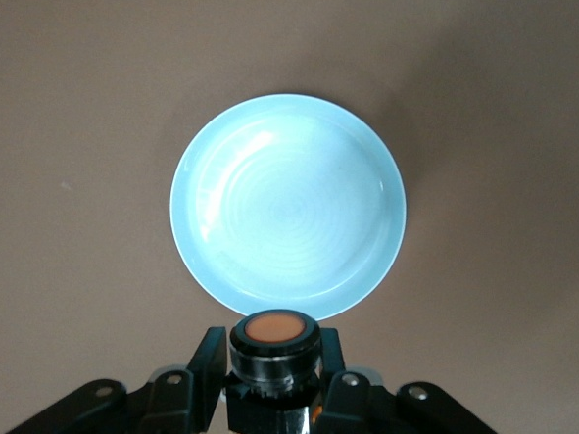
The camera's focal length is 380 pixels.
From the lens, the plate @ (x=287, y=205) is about 0.309 m away.
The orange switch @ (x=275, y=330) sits 0.143 m from the camera.
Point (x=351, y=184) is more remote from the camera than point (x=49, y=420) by 0.204 m.
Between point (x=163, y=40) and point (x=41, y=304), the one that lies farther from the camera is point (x=41, y=304).
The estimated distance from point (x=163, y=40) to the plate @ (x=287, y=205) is 0.157 m.
